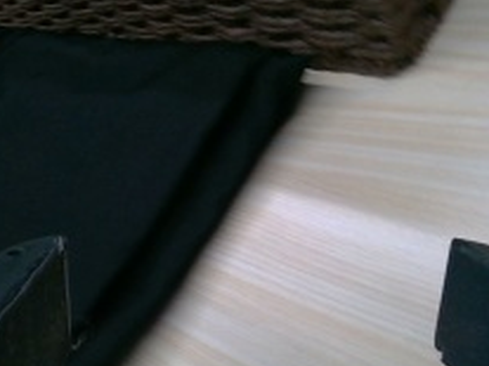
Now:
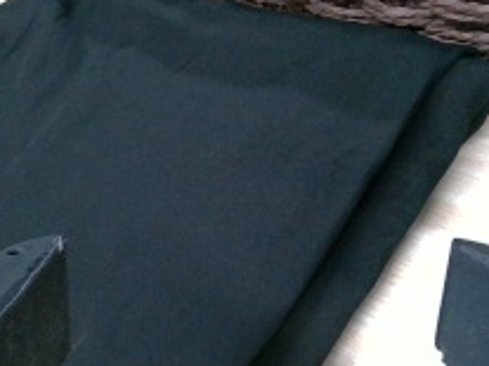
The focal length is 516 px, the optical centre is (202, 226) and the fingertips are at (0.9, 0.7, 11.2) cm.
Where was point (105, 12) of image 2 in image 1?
[22, 55]
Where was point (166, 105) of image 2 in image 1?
[65, 114]
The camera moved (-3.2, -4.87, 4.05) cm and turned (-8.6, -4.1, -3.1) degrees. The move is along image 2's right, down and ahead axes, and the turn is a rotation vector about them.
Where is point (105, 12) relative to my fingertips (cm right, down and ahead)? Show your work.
Match in image 1: (22, 55)
Lens distortion: small
With the camera's turn undone = (22, 55) rotated by (8.6, 4.1, 3.1) degrees = (64, -40)
Shift in y = -40 - 12 = -52 px
Pixels from centre = -40 - 226 = -266 px
Depth = (focal length * move down - pixels from centre * move ahead) / shift = (516 * (-4.87) - (-266) * 4.05) / (-52) = (-2512.92 - (-1077.3)) / (-52) = -1435.62 / (-52) = 27.6 cm
Right of the camera = (x - centre x) * depth / focal length = (105 - 202) * 27.6 / 516 = -5.2 cm
Down from the camera = (y - centre y) * depth / focal length = (12 - 226) * 27.6 / 516 = -11.4 cm
From the fingertips = (right, down, depth) - fingertips = (-5.2, -11.4, 27.6) - (0.9, 0.7, 11.2) = (-6.1, -12.1, 16.4) cm
Between the fingers? no
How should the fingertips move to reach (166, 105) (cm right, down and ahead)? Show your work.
Match in image 1: (65, 114)
Lens distortion: small
With the camera's turn undone = (65, 114) rotated by (8.6, 4.1, 3.1) degrees = (107, 25)
Shift in y = 25 - 105 = -80 px
Pixels from centre = 25 - 226 = -201 px
Depth = (focal length * move down - pixels from centre * move ahead) / shift = (516 * (-4.87) - (-201) * 4.05) / (-80) = (-2512.92 - (-814.05)) / (-80) = -1698.87 / (-80) = 21.2 cm
Right of the camera = (x - centre x) * depth / focal length = (166 - 202) * 21.2 / 516 = -1.5 cm
Down from the camera = (y - centre y) * depth / focal length = (105 - 226) * 21.2 / 516 = -5.0 cm
From the fingertips = (right, down, depth) - fingertips = (-1.5, -5.0, 21.2) - (0.9, 0.7, 11.2) = (-2.4, -5.7, 10.0) cm
Between the fingers? no
